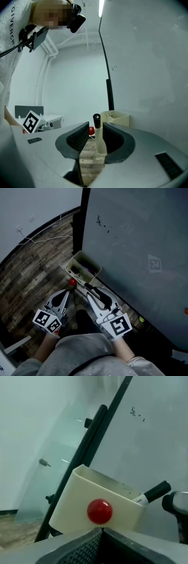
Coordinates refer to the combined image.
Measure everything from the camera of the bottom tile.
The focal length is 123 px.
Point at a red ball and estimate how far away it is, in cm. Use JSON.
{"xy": [99, 511], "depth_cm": 13.9}
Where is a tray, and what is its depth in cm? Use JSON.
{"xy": [84, 498], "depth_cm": 15.9}
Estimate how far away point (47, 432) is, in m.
1.797
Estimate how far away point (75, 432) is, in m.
2.435
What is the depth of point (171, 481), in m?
0.272
